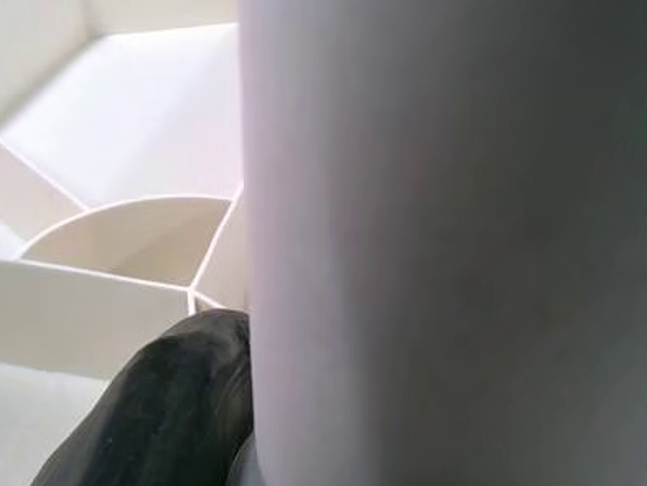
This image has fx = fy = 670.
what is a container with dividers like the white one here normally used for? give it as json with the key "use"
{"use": "keeping small items sorted in separate compartments"}

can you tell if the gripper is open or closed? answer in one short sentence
i can't tell for sure, since the big grey surface blocks most of the view.

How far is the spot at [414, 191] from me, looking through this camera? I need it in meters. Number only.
0.05

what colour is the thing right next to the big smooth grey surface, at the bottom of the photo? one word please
black

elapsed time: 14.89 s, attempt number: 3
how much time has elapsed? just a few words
14.89 s

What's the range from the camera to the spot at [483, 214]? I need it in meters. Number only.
0.05

